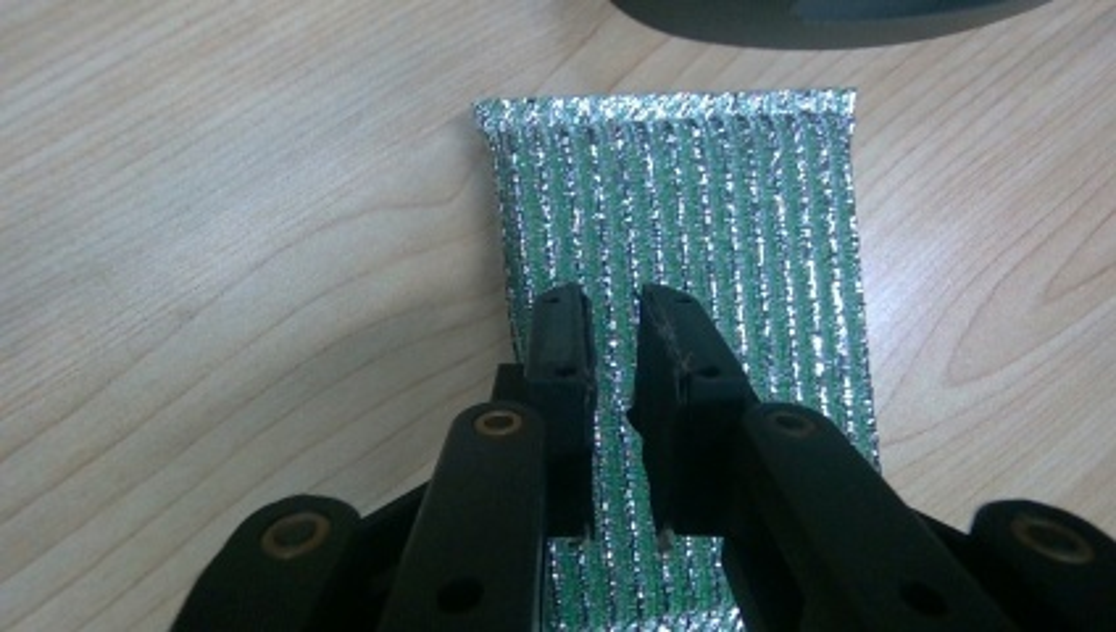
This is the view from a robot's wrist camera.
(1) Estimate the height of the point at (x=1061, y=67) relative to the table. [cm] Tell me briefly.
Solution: It's 0.0 cm up.
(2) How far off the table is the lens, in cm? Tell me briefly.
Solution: The camera is at 14.1 cm.
